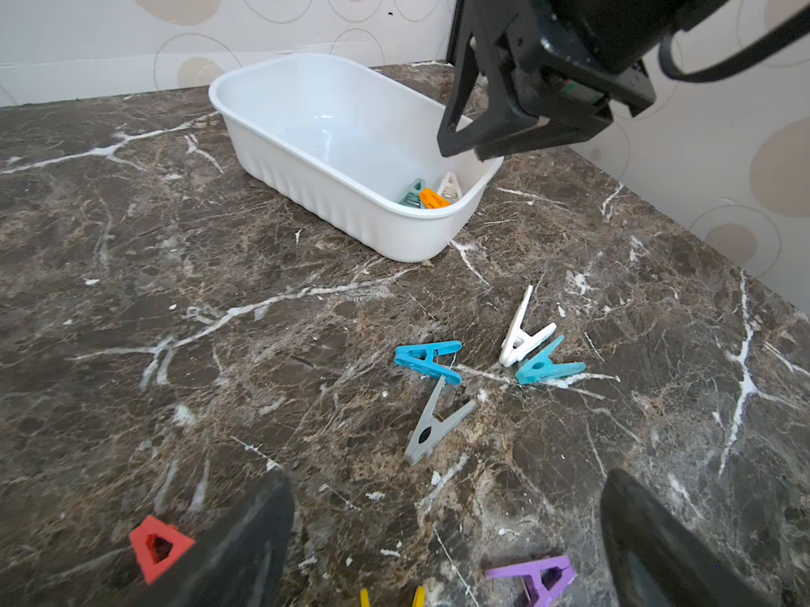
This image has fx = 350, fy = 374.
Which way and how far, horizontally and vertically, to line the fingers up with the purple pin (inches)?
2.3 inches to the right and 5.0 inches down, then it's aligned.
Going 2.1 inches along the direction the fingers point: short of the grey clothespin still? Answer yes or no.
Yes
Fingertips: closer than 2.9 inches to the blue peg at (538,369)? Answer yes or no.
No
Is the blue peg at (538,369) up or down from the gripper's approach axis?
In the gripper's own frame, the vertical direction toward the blue peg at (538,369) is down.
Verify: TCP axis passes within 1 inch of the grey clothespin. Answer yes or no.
No
